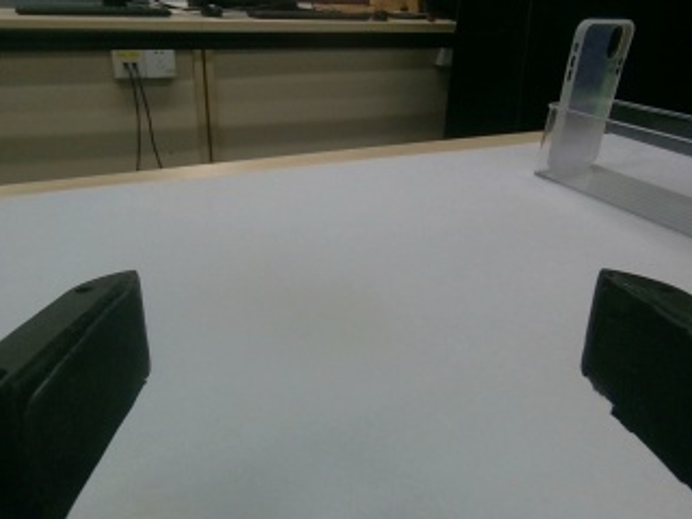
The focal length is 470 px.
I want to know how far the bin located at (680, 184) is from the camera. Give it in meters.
0.400 m
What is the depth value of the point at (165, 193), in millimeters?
406 mm
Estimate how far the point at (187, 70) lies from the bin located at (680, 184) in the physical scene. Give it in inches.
52.6 in
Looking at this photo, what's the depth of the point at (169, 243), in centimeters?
33.2 cm
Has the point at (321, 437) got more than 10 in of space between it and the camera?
no
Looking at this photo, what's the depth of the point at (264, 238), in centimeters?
34.7 cm
